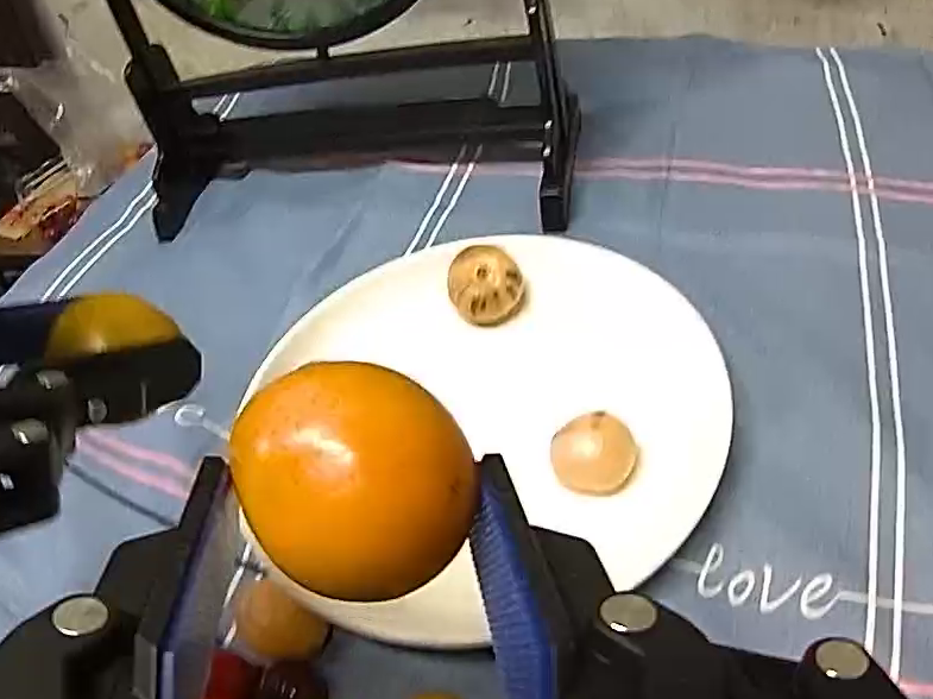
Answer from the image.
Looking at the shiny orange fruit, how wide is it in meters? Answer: 0.035 m or so.
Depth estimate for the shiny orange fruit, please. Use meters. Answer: That's 0.099 m.
